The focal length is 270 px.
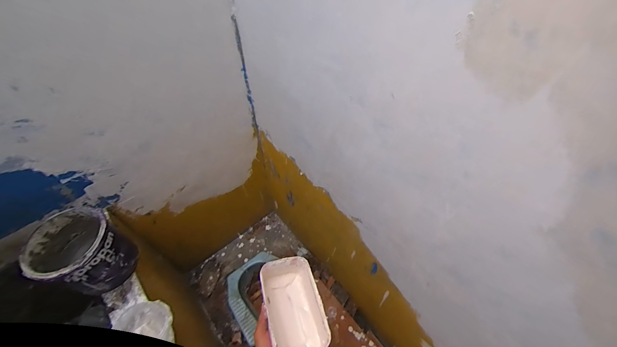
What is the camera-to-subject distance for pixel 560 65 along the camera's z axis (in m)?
0.298

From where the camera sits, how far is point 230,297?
4.604 ft

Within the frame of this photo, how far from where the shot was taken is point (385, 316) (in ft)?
4.173

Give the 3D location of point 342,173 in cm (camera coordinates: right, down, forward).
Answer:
(10.4, -0.1, 80.8)

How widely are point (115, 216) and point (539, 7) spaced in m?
1.216

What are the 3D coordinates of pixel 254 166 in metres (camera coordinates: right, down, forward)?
(-0.272, -0.037, 1.328)

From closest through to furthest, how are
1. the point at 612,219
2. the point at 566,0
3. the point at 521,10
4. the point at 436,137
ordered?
the point at 566,0
the point at 521,10
the point at 612,219
the point at 436,137

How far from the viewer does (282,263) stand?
599 mm

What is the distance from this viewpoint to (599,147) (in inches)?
12.03

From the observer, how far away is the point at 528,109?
1.132 ft

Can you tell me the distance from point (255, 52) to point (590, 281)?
932 mm

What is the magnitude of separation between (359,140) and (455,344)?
27.05 inches

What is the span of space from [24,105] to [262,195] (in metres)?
1.048

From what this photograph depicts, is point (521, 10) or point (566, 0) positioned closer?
point (566, 0)

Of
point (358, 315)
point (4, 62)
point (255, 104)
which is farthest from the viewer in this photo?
point (358, 315)

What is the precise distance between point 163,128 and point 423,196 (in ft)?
2.787

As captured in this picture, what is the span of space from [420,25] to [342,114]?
0.949 feet

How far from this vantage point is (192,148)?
1054mm

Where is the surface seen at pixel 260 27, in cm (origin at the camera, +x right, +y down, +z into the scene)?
(-14.2, -42.6, 77.7)

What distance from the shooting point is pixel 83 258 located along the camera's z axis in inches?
24.79

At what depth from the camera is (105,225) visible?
680 mm

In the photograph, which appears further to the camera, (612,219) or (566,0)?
(612,219)
